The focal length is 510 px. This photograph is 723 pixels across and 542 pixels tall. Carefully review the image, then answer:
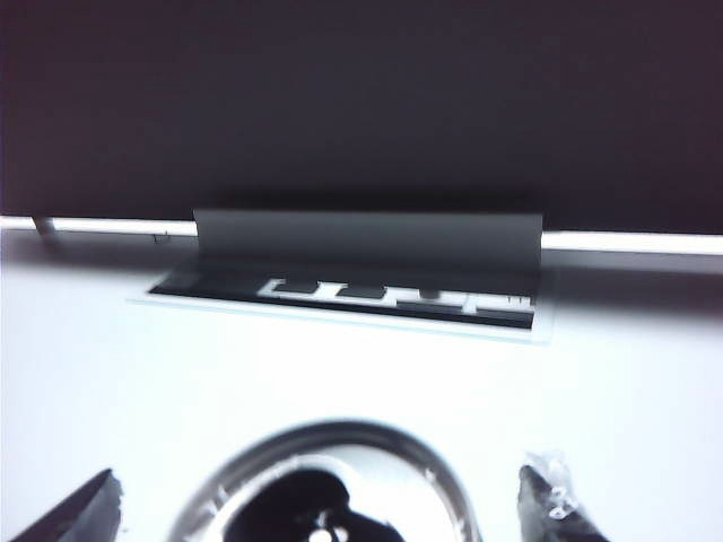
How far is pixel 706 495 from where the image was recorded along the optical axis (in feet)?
0.785

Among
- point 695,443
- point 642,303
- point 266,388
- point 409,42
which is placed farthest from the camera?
point 409,42

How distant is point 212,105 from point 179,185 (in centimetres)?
11.5

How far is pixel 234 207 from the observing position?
0.556 metres

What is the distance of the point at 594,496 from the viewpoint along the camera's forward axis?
0.247 metres

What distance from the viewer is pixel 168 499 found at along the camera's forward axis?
27.8cm

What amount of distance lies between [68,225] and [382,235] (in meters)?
0.497

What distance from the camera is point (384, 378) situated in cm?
34.7

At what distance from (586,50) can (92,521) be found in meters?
0.417

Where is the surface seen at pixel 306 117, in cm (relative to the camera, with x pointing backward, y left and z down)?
(-49.4, 5.9, -14.6)

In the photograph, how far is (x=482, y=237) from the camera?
449 millimetres

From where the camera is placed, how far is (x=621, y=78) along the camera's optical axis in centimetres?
38.4

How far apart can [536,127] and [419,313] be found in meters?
0.180

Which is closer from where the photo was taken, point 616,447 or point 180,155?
point 616,447

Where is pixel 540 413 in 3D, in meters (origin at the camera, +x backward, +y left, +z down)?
(-0.300, -0.100, 0.084)

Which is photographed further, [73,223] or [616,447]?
[73,223]

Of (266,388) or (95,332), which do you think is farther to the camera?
(95,332)

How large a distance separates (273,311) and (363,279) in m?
0.087

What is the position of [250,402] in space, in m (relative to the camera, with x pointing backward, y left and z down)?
(-0.343, 0.079, 0.089)

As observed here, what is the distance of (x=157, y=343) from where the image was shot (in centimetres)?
42.7

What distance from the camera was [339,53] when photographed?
452 millimetres

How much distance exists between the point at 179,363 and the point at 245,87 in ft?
0.894

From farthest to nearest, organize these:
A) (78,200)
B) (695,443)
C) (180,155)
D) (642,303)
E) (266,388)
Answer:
(78,200), (180,155), (642,303), (266,388), (695,443)
